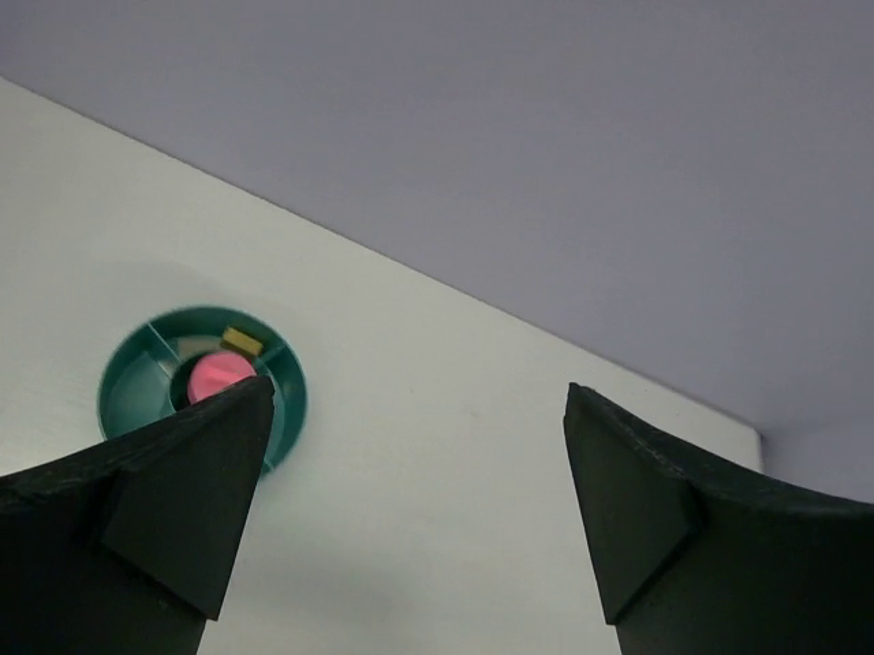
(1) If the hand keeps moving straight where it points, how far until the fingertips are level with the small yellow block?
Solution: 20.5 centimeters
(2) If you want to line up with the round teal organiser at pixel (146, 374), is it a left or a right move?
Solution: left
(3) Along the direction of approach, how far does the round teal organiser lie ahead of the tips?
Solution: 16.1 centimeters
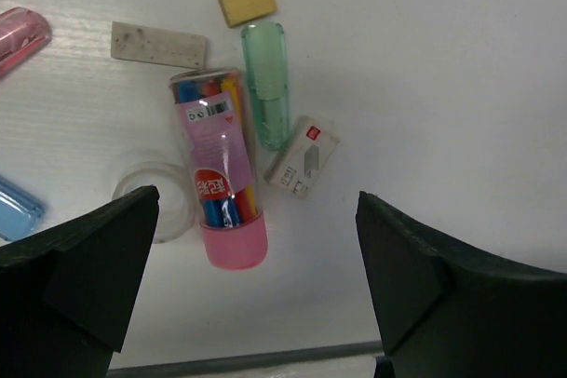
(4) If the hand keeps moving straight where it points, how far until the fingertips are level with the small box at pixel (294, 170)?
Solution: 7.3 centimeters
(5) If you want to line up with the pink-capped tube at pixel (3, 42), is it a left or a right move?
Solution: left
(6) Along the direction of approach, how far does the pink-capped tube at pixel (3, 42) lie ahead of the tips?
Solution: 8.9 centimeters
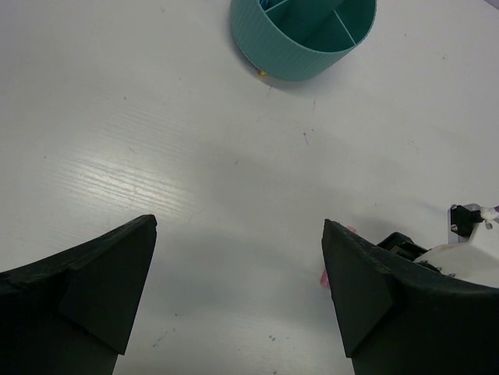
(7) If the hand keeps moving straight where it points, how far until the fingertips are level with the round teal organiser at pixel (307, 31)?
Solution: 26.8 centimeters
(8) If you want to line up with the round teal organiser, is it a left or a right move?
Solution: right
